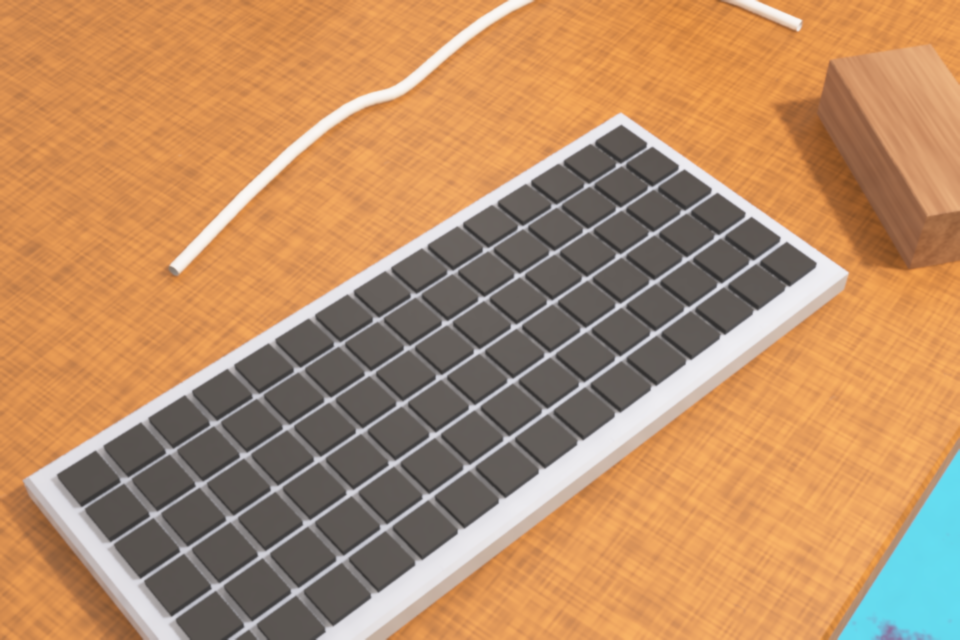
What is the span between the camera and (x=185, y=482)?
499 millimetres

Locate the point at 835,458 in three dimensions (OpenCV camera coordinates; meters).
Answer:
(0.132, 0.051, 0.526)

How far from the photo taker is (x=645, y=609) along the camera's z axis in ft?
1.590

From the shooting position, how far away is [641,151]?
0.615 meters

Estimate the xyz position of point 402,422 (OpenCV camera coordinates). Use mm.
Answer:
(-28, 37, 516)

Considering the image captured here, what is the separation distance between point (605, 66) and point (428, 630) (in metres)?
0.308

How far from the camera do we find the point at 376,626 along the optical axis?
0.466 m

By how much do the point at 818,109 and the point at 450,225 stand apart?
7.40 inches

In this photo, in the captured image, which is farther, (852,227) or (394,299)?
(852,227)

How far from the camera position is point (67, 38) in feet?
2.260

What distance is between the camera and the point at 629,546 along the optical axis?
501mm

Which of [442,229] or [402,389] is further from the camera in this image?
[442,229]

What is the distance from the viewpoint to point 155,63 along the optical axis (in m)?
0.676

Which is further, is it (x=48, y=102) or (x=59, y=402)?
(x=48, y=102)

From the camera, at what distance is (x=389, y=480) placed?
0.499 m

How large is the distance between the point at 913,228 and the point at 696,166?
0.094 metres

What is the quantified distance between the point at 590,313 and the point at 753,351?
65 mm
